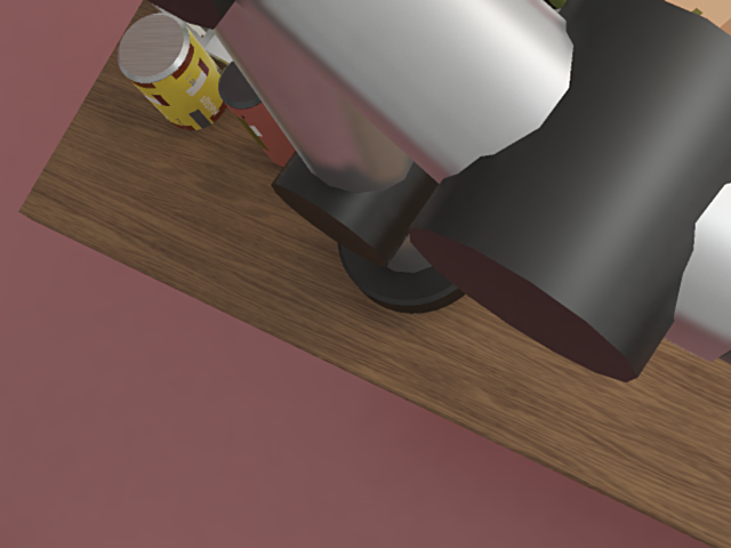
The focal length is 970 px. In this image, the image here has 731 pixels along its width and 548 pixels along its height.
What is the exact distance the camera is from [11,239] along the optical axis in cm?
194.2

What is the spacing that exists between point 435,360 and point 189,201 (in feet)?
1.000

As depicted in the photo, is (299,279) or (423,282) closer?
(423,282)

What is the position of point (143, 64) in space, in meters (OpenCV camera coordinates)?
(-0.207, -0.195, 0.903)

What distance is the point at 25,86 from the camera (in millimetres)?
2053

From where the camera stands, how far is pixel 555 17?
14.68 inches

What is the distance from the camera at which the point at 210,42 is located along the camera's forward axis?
1.011m

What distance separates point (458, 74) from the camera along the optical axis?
355 mm

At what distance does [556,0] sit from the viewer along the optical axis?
2.925ft

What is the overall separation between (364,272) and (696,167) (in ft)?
1.766

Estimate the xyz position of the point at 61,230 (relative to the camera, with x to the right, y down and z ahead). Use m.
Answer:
(-0.315, -0.046, 1.003)

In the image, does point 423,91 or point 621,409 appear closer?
point 423,91

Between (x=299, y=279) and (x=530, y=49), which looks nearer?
(x=530, y=49)

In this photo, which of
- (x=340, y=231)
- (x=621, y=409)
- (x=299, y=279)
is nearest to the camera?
(x=340, y=231)

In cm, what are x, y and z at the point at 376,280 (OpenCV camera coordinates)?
(1.0, 0.6, 86.1)

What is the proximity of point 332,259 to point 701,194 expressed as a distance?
59.0cm

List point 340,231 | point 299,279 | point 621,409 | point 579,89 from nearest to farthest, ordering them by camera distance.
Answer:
point 579,89
point 340,231
point 621,409
point 299,279

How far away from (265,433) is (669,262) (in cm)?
139.8

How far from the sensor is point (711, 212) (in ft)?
1.140

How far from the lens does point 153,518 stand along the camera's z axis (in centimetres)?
168.8

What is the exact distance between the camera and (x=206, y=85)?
3.100ft

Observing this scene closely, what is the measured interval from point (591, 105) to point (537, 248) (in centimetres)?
5.6

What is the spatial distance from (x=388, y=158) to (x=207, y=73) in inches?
14.08
